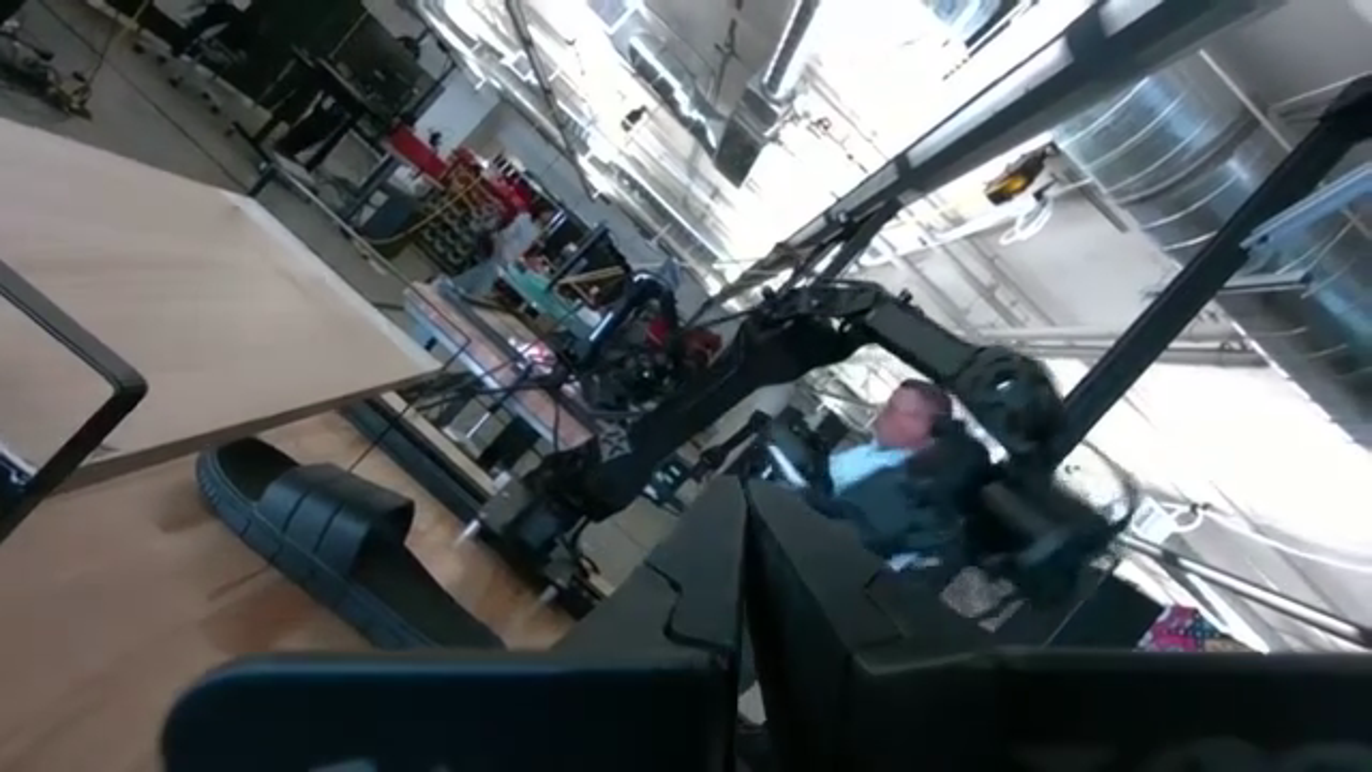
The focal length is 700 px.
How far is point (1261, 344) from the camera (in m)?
2.567
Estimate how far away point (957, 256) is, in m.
4.496
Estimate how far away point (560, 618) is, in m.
0.738
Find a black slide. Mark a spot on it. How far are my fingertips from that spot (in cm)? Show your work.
Where the fingertips would meet: pixel (754, 513), depth: about 11.0 cm
Black slide: pixel (316, 517), depth: about 46.0 cm
Forward = object depth - fingertip depth = 46.0 - 11.0 = 35.0 cm
Right of the fingertips: about -26.0 cm
Down from the fingertips: about 6.5 cm
Straight-line distance = sqrt(forward^2 + right^2 + down^2) = sqrt(35.0^2 + (-26.0)^2 + 6.5^2) = 44.1 cm
